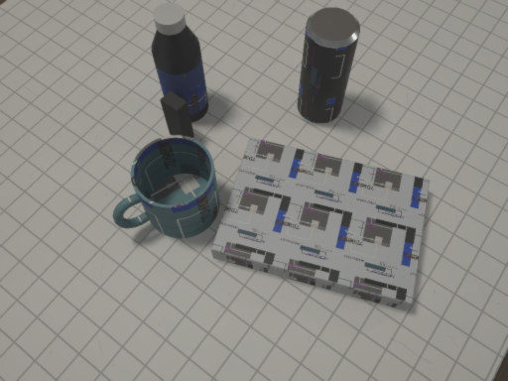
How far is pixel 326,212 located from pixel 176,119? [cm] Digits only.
19
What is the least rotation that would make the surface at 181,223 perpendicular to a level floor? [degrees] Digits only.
0
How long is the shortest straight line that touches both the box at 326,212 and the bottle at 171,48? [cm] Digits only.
7
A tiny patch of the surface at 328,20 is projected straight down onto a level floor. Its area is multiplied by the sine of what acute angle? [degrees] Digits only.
90
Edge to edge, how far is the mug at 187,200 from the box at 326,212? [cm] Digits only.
1
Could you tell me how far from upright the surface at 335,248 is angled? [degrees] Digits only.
90
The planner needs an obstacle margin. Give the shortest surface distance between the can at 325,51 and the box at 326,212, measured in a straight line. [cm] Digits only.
5
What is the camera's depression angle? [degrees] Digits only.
63
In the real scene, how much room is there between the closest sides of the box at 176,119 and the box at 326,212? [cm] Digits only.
7
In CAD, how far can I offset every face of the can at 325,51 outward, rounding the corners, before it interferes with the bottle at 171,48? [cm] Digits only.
11
